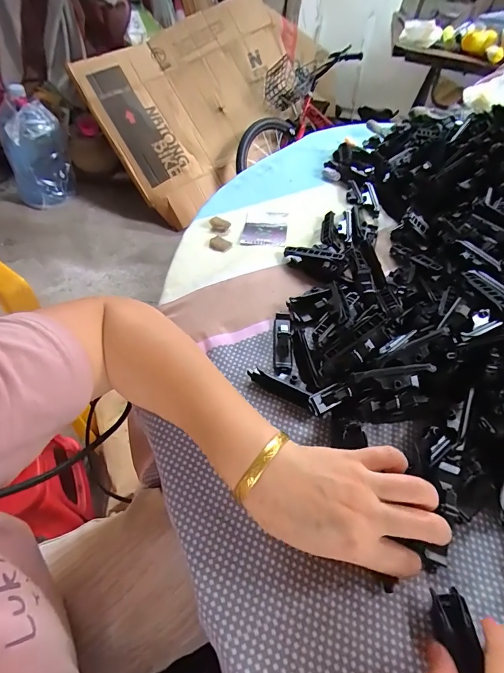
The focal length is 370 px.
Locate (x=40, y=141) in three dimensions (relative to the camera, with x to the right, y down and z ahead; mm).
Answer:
(-1076, -990, 1871)

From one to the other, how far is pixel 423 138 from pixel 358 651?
712 millimetres

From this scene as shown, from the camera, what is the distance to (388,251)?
20.18 inches

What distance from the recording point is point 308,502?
0.230m

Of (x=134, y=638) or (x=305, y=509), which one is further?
(x=134, y=638)

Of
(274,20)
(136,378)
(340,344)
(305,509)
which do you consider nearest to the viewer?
(305,509)

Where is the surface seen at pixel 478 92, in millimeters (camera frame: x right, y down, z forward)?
(486, -523, 788)

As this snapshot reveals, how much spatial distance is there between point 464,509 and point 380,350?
0.478 feet

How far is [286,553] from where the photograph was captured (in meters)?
0.267

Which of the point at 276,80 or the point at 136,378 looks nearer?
the point at 136,378

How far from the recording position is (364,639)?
241 mm

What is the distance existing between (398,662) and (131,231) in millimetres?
2093

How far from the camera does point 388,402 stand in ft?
1.059

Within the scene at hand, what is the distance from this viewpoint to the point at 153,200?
6.611ft

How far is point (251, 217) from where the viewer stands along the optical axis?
1.795 feet

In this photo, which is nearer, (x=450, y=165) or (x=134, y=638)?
(x=134, y=638)

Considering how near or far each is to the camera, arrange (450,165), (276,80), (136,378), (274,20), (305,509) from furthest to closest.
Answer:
(274,20) → (276,80) → (450,165) → (136,378) → (305,509)

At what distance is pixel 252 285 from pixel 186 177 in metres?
1.813

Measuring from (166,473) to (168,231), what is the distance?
1957 mm

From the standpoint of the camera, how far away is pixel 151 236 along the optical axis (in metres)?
2.036

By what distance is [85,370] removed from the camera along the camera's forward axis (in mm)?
293

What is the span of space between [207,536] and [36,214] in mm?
2392

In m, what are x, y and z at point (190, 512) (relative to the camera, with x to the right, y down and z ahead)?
(-0.047, 0.135, 0.283)
